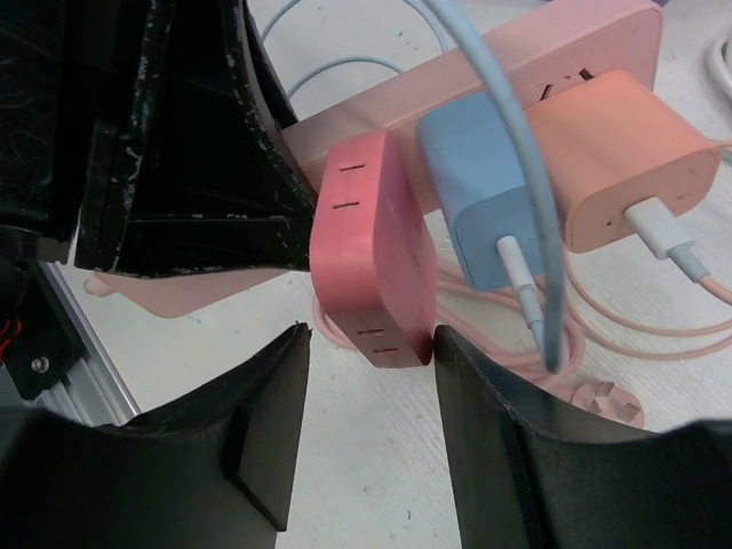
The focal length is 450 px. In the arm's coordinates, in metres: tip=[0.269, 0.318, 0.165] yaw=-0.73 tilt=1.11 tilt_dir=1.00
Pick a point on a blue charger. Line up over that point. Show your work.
Blue charger: at (474, 166)
Going straight down, the gripper lands at: (371, 335)
Error right in the image ≈ 0.038 m
Error up in the image ≈ 0.040 m
Image right, in the arm's axes = (cos(yaw), sin(yaw)) = (cos(-0.73), sin(-0.73)) = (0.745, -0.667)
Image up, in the arm's axes = (-sin(yaw), cos(yaw)) = (0.667, 0.745)
Move = error right × image right + error up × image up = 0.038 × (0.745, -0.667) + 0.040 × (0.667, 0.745) = (0.055, 0.004) m
Goal = tip + move = (0.269, 0.318) + (0.055, 0.004) = (0.324, 0.322) m
Distance to move = √(0.055² + 0.004²) = 0.055 m
Lined up already (within 0.02 m)? 0.055 ≥ 0.02, so no
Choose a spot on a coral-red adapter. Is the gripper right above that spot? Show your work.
Coral-red adapter: at (372, 246)
Going straight down, the gripper lands at: (371, 335)
Error right in the image ≈ 0.016 m
Error up in the image ≈ 0.015 m
Image right, in the arm's axes = (cos(yaw), sin(yaw)) = (cos(-0.73), sin(-0.73)) = (0.745, -0.667)
Image up, in the arm's axes = (-sin(yaw), cos(yaw)) = (0.667, 0.745)
Move = error right × image right + error up × image up = 0.016 × (0.745, -0.667) + 0.015 × (0.667, 0.745) = (0.022, 0.001) m
Goal = tip + move = (0.269, 0.318) + (0.022, 0.001) = (0.291, 0.319) m
Distance to move = √(0.022² + 0.001²) = 0.022 m
Lined up (within 0.02 m)? 0.022 ≥ 0.02, so no
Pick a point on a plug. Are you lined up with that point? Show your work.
Plug: at (619, 149)
Going straight down, the gripper lands at: (371, 335)
Error right in the image ≈ 0.075 m
Error up in the image ≈ 0.045 m
Image right, in the arm's axes = (cos(yaw), sin(yaw)) = (cos(-0.73), sin(-0.73)) = (0.745, -0.667)
Image up, in the arm's axes = (-sin(yaw), cos(yaw)) = (0.667, 0.745)
Move = error right × image right + error up × image up = 0.075 × (0.745, -0.667) + 0.045 × (0.667, 0.745) = (0.086, -0.017) m
Goal = tip + move = (0.269, 0.318) + (0.086, -0.017) = (0.355, 0.301) m
Distance to move = √(0.086² + (-0.017)²) = 0.088 m
Lined up (within 0.02 m)? 0.088 ≥ 0.02, so no
